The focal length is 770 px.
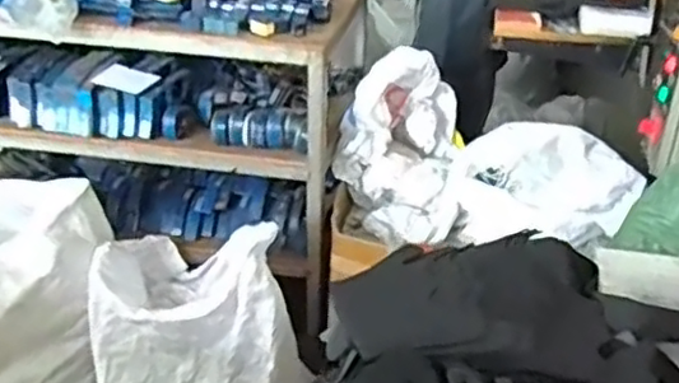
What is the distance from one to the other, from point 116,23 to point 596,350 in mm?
1400

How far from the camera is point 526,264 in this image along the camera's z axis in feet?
2.758

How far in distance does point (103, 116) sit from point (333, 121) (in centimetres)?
57.6

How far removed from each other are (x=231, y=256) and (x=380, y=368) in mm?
1150

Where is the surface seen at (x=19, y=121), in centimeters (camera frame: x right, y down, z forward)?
(-77.6, -16.9, 194.7)

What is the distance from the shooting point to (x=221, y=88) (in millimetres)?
2062

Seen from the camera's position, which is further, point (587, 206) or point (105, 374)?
point (105, 374)

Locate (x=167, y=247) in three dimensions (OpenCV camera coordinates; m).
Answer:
(-0.433, 0.143, 1.978)

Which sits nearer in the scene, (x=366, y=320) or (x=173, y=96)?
(x=366, y=320)

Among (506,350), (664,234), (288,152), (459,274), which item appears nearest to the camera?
(506,350)

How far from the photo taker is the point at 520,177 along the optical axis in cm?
167.5

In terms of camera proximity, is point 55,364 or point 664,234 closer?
point 664,234

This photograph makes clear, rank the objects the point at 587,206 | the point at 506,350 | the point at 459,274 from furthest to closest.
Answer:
the point at 587,206 → the point at 459,274 → the point at 506,350

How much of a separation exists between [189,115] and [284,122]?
0.780ft

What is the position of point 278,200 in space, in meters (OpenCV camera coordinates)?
(-0.161, 0.024, 2.063)

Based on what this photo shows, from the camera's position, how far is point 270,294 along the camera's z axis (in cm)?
174.1

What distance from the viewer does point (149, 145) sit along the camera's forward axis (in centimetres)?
197.3

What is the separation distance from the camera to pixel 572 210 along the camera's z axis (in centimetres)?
164.0

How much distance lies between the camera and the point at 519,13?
187.0 cm

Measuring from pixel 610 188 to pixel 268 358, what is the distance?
875 millimetres

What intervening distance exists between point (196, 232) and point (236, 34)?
58.1cm

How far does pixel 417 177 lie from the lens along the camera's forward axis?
74.32 inches

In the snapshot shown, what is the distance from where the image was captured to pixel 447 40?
2204 millimetres
